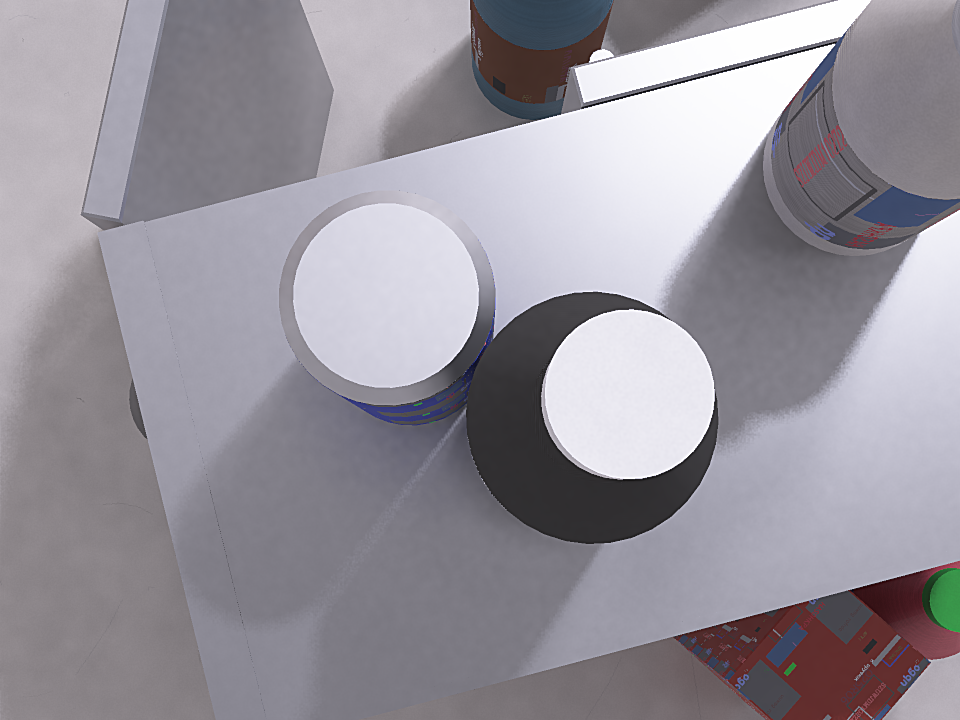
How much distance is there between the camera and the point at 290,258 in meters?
0.372

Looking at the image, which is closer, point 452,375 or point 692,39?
point 452,375

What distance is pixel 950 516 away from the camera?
49.7 centimetres

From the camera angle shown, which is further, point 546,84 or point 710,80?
point 546,84

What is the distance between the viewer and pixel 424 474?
0.498 metres

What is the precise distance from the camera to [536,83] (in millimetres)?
844

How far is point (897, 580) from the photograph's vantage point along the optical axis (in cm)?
76.4

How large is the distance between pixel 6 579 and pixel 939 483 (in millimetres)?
602

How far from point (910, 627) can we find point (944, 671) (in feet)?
0.527

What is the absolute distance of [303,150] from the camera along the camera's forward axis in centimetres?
85.5

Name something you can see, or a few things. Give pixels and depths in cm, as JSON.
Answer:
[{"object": "can", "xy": [390, 305], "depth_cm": 36.8}, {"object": "box", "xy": [811, 660], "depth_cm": 68.6}]

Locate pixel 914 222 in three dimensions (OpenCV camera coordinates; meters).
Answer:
(0.125, -0.040, 0.439)

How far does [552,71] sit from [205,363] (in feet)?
1.245

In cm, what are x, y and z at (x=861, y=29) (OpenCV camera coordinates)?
(9.7, -8.4, 38.7)

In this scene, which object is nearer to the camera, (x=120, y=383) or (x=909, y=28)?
(x=909, y=28)

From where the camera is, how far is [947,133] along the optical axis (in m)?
0.372

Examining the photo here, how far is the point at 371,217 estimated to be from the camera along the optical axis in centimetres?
37.0

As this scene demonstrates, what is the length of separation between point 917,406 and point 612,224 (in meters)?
0.117
